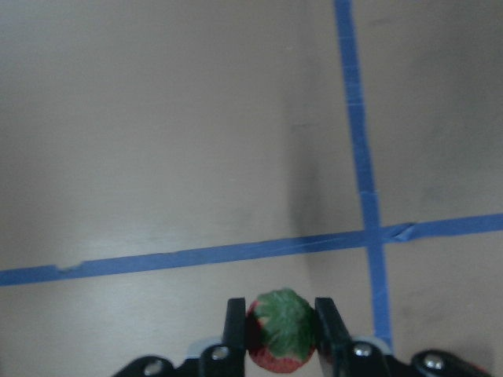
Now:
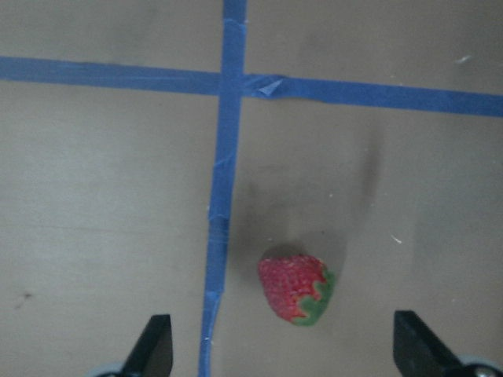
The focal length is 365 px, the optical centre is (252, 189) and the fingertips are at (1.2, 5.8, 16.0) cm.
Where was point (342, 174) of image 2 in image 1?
[475, 287]
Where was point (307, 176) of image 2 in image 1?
[447, 293]
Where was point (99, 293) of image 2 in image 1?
out of view
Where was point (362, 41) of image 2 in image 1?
[467, 186]
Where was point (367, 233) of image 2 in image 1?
out of view
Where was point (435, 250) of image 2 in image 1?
out of view
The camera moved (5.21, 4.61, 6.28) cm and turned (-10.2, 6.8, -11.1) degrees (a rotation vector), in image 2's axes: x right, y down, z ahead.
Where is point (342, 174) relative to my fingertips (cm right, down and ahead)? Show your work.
In image 1: (475, 287)
Lens distortion: small
Without the rotation = (475, 287) rotated by (10.2, -6.8, 11.1) degrees = (398, 249)
Shift in y = 249 - 174 = 75 px
Pixels from centre = 249 - 189 = 60 px
Depth = (focal length × move down - pixels from centre × move ahead) / shift = (365 × 4.61 - 60 × 6.28) / 75 = (1682.65 - 376.8) / 75 = 1305.85 / 75 = 17.4 cm
Right of the camera = (x - centre x) × depth / focal length = (342 - 252) × 17.4 / 365 = 4.3 cm
Down from the camera = (y - centre y) × depth / focal length = (174 - 189) × 17.4 / 365 = -0.7 cm
Offset = (right, down, depth) - fingertips = (4.3, -0.7, 17.4) - (1.2, 5.8, 16.0) = (3.1, -6.5, 1.4) cm
Between the fingers? no
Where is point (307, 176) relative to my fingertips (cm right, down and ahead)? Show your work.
In image 1: (447, 293)
Lens distortion: small
Without the rotation = (447, 293) rotated by (10.2, -6.8, 11.1) degrees = (373, 251)
Shift in y = 251 - 176 = 75 px
Pixels from centre = 251 - 189 = 62 px
Depth = (focal length × move down - pixels from centre × move ahead) / shift = (365 × 4.61 - 62 × 6.28) / 75 = (1682.65 - 389.36) / 75 = 1293.29 / 75 = 17.2 cm
Right of the camera = (x - centre x) × depth / focal length = (307 - 252) × 17.2 / 365 = 2.6 cm
Down from the camera = (y - centre y) × depth / focal length = (176 - 189) × 17.2 / 365 = -0.6 cm
Offset = (right, down, depth) - fingertips = (2.6, -0.6, 17.2) - (1.2, 5.8, 16.0) = (1.4, -6.4, 1.2) cm
Between the fingers? no
